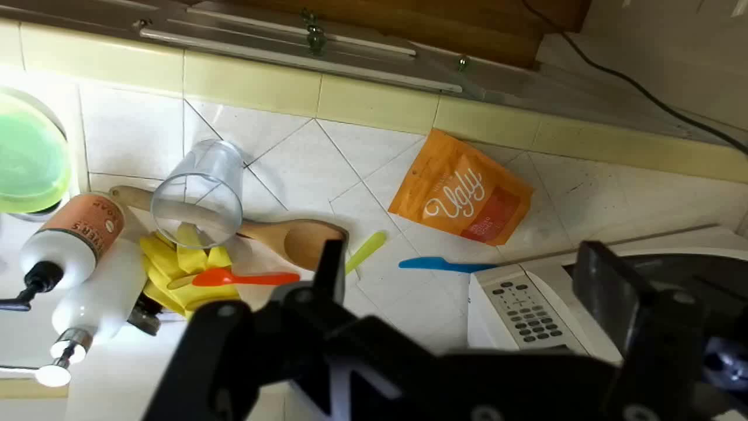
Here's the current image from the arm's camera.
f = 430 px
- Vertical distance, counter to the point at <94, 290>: 11 centimetres
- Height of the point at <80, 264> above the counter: 11 centimetres
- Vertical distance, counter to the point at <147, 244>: 3 centimetres
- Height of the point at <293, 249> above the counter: 3 centimetres
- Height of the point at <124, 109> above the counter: 0 centimetres
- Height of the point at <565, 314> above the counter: 15 centimetres
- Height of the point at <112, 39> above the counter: 0 centimetres
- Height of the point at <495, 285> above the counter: 6 centimetres
